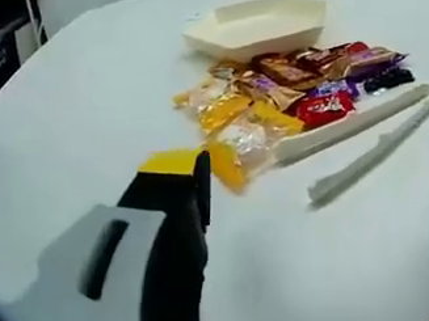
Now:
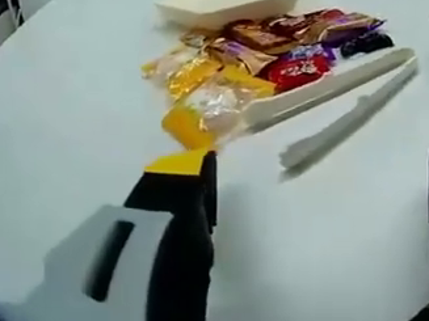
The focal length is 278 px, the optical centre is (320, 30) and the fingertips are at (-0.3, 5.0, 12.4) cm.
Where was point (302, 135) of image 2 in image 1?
[329, 171]
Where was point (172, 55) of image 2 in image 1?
[203, 89]
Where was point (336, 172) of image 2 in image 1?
[358, 204]
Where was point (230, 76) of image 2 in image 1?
[260, 113]
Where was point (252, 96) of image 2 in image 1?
[281, 133]
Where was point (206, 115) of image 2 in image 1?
[239, 152]
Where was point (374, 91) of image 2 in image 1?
[395, 128]
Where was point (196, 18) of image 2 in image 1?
[224, 51]
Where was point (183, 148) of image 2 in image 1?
[217, 180]
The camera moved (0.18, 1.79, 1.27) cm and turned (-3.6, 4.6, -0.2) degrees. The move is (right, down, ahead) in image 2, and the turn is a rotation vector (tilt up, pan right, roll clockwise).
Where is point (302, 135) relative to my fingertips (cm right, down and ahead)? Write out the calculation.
Same point in image 1: (329, 171)
Lens distortion: too large to triangulate
Depth by eye ≈ 15.9 cm
Right of the camera ≈ -1.1 cm
Down from the camera ≈ 6.3 cm
From the fingertips = (right, down, depth) - fingertips = (-1.1, 6.3, 15.9) - (-0.3, 5.0, 12.4) = (-0.8, 1.3, 3.5) cm
Would the fingertips close on that exact spot? no
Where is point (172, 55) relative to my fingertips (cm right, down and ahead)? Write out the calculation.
Same point in image 1: (203, 89)
Lens distortion: too large to triangulate
Depth by eye ≈ 22.0 cm
Right of the camera ≈ -13.0 cm
Down from the camera ≈ 2.2 cm
From the fingertips = (right, down, depth) - fingertips = (-13.0, 2.2, 22.0) - (-0.3, 5.0, 12.4) = (-12.7, -2.8, 9.6) cm
Would the fingertips close on that exact spot? no
